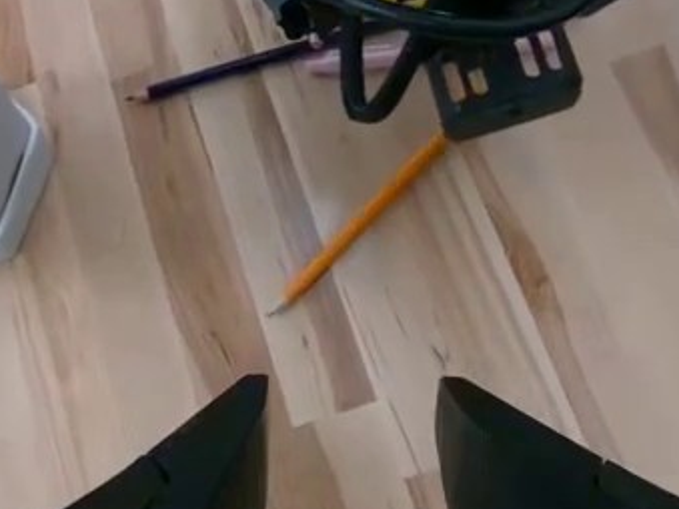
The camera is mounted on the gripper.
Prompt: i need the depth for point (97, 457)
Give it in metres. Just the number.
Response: 0.328

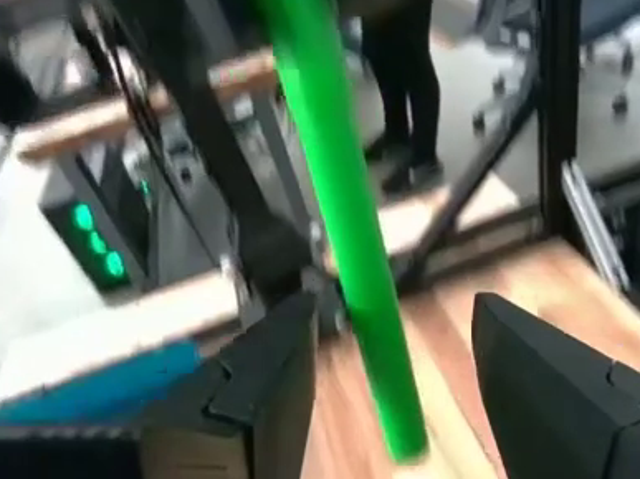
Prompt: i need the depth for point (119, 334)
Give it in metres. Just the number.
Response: 0.775

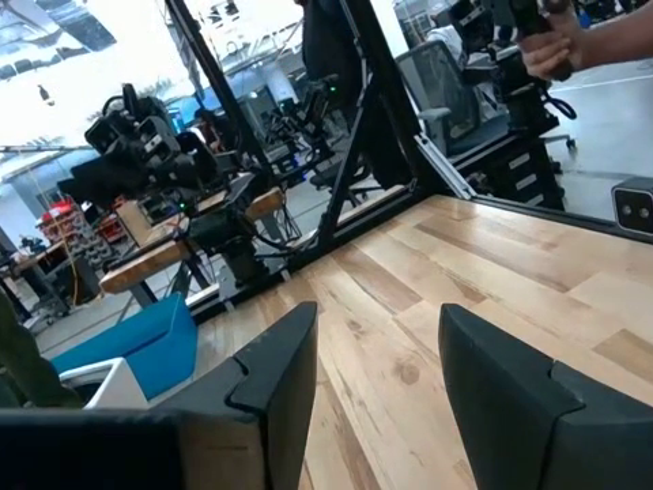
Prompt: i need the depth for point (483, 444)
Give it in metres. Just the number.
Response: 0.081

